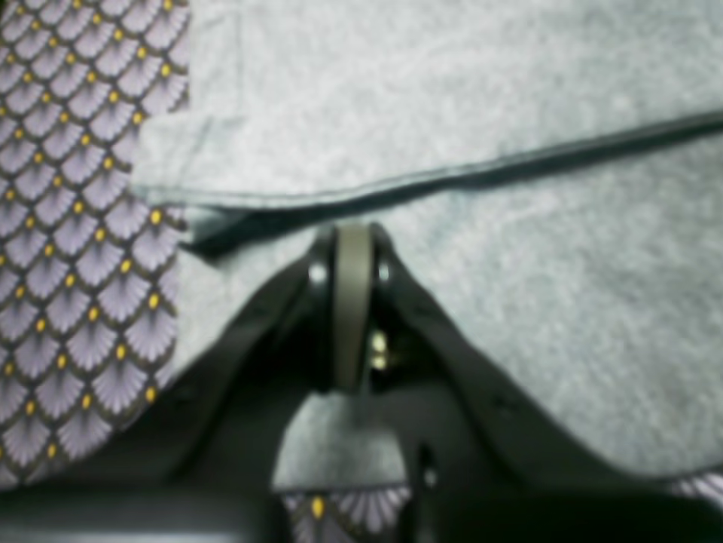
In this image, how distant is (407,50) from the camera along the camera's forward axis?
148mm

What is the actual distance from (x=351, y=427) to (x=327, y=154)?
9.2 centimetres

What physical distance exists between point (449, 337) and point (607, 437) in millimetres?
58

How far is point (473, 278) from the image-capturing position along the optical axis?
12.3cm

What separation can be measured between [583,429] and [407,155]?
0.09m

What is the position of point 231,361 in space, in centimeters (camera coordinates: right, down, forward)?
(-2.2, 1.5, 6.8)

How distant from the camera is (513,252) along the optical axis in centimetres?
12.0

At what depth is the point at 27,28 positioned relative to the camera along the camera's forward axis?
0.26m

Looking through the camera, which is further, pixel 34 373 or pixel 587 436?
pixel 34 373

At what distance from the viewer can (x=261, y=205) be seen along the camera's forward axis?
0.14 metres

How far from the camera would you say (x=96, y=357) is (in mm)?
181

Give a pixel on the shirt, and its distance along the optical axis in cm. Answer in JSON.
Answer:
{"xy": [530, 302], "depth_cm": 11.6}

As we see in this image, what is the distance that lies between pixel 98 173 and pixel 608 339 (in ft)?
0.77

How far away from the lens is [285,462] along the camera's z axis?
0.431 feet

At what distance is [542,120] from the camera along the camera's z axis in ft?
0.40

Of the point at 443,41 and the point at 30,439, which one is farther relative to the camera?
the point at 30,439

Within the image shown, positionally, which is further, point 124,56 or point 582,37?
point 124,56

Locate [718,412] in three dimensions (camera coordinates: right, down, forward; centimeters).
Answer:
(8.2, 3.2, 9.6)
